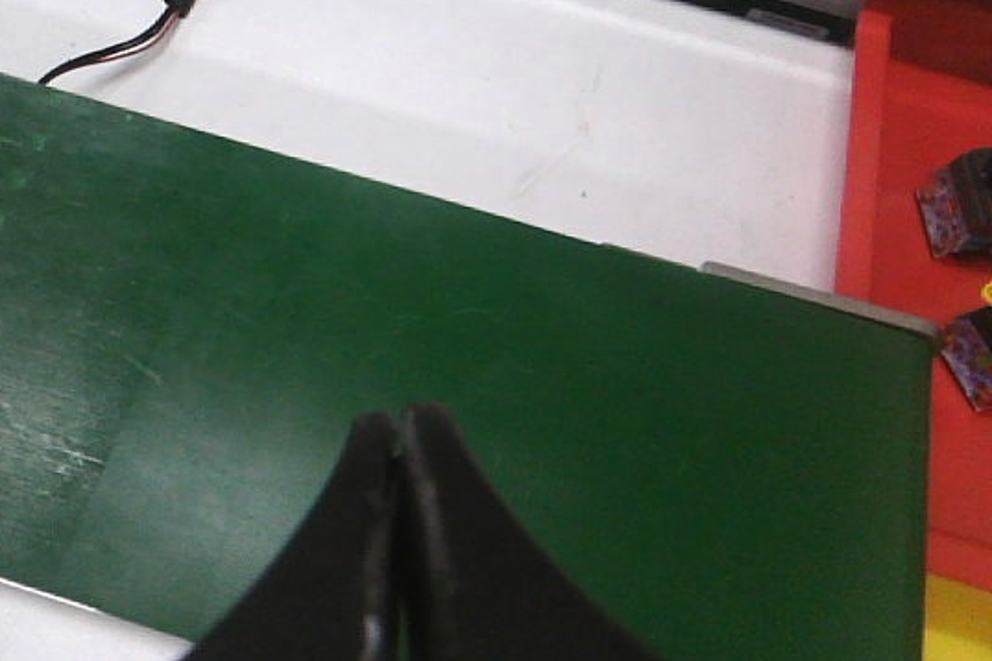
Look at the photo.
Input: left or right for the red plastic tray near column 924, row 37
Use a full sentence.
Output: For alignment with the red plastic tray near column 924, row 37, the direction of travel is right.
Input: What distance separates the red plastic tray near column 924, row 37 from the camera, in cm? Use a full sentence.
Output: In camera coordinates, the red plastic tray near column 924, row 37 has a depth of 40.1 centimetres.
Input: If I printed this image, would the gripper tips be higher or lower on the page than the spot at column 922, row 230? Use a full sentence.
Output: The gripper tips are lower in the image.
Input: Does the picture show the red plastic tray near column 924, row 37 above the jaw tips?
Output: Yes.
